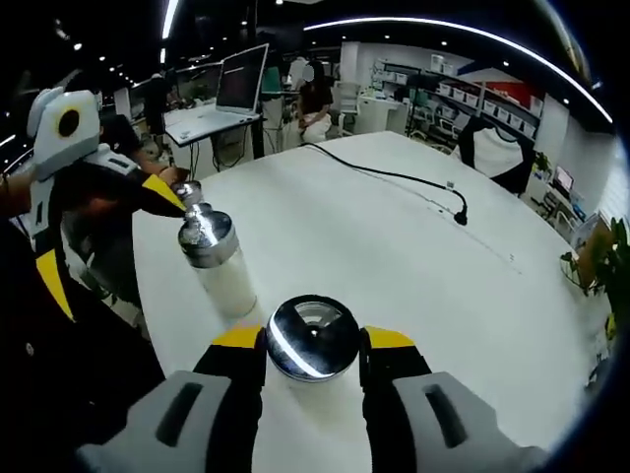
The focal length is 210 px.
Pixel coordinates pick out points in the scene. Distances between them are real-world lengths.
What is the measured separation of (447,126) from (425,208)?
399.8 cm

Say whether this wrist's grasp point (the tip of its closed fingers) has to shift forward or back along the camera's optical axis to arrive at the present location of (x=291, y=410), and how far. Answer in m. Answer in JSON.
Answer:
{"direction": "forward", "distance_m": 0.023}

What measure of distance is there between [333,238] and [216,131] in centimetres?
43.7

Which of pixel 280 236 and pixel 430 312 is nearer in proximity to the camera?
pixel 430 312

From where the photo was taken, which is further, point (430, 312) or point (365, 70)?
point (365, 70)

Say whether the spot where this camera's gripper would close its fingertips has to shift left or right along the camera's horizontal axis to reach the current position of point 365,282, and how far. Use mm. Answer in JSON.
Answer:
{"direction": "right", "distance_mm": 62}

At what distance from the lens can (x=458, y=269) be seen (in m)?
0.290

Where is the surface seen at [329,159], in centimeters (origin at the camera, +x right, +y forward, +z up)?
(5.0, 58.2, 22.8)

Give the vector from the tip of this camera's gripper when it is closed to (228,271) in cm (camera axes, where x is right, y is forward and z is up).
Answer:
(-8.6, 4.7, 2.4)

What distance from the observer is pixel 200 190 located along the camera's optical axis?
0.288 m

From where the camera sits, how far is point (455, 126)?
277.7 centimetres

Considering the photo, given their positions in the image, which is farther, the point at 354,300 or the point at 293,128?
the point at 293,128

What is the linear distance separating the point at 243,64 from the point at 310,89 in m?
1.498

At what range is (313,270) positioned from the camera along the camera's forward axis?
0.940 feet

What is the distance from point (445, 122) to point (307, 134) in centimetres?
306.9

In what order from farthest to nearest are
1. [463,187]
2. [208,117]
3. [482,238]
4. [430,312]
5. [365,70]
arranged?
[365,70] → [208,117] → [463,187] → [482,238] → [430,312]

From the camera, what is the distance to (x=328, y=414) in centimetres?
14.9

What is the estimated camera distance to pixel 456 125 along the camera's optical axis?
2857 millimetres

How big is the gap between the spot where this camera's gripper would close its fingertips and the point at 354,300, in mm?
136

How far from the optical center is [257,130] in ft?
2.368

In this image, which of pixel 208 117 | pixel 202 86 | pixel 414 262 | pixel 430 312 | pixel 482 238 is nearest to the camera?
pixel 430 312

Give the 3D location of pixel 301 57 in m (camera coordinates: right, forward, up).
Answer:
(-0.202, 2.877, 3.426)

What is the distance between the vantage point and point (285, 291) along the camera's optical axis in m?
0.260

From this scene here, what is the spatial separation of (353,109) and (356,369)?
126.48 inches

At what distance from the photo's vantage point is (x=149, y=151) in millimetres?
2666

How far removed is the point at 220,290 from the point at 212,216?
2.85 inches

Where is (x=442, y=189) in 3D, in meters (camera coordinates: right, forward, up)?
(0.373, 0.500, 0.134)
